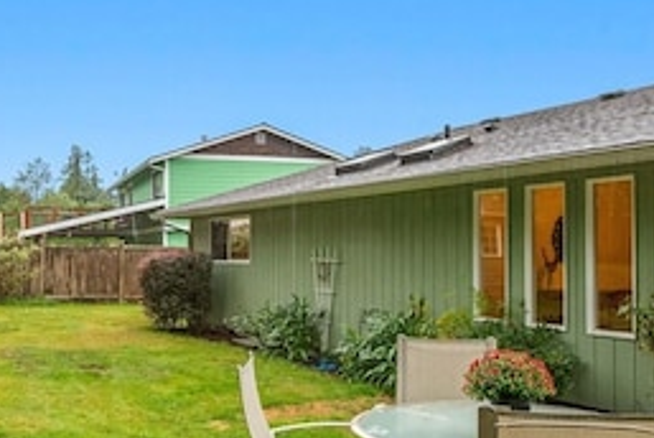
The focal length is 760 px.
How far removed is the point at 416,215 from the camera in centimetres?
933

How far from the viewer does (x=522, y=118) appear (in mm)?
10482

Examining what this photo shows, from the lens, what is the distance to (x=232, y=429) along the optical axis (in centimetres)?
627

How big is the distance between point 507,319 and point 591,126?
80.7 inches

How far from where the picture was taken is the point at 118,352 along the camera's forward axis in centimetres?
1023

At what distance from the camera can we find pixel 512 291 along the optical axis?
810 centimetres

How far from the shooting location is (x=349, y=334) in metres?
9.69

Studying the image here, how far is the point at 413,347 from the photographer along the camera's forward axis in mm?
4303

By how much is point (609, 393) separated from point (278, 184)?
6.70 metres

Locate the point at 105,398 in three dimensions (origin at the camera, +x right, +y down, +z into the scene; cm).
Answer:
(-220, 178, 719)

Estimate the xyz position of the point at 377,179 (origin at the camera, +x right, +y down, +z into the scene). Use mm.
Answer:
(520, -428, 8864)

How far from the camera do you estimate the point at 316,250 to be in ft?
36.6

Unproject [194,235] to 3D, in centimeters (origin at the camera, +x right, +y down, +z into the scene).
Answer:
(-276, 36, 1531)

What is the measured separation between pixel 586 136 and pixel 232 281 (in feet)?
24.7

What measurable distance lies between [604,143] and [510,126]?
3.65 meters

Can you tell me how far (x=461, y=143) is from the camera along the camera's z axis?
9.52 metres
